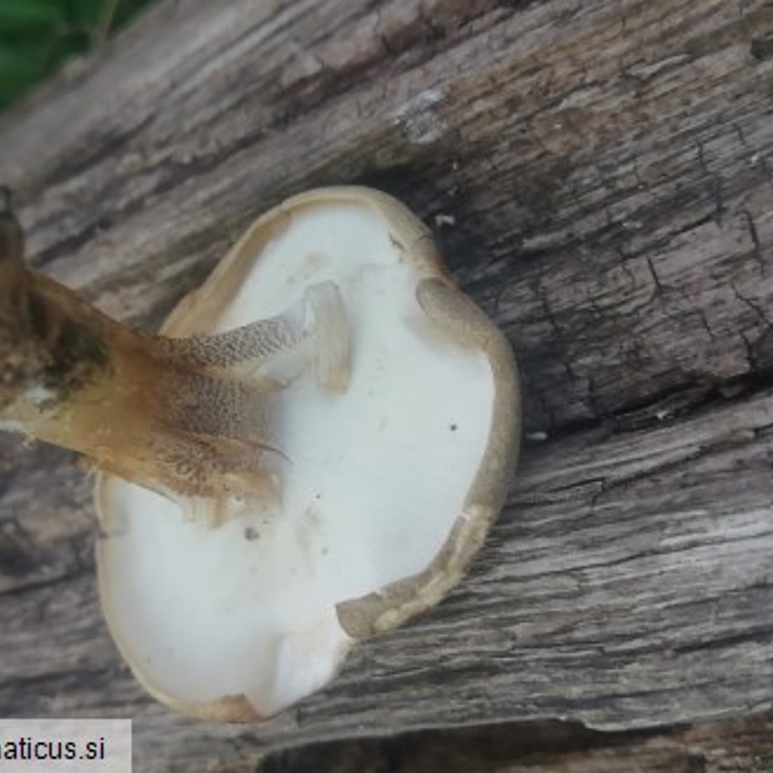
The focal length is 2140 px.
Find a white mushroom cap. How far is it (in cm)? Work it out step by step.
Location: (332, 475)
Edges: (196, 715), (431, 240)
Span in pixels = √((431 − 196)² + (715 − 240)²) = 530 px
Real span ≈ 9.1 cm
Depth = focal length × real span ÷ span in pixels = 2140 × 9.1 ÷ 530 = 36.7 cm
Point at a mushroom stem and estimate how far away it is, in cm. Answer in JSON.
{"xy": [43, 332], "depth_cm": 32.9}
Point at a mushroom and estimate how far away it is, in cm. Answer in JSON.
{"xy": [207, 412], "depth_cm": 36.4}
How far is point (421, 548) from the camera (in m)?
0.351
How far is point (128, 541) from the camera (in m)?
0.397
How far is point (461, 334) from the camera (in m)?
0.345
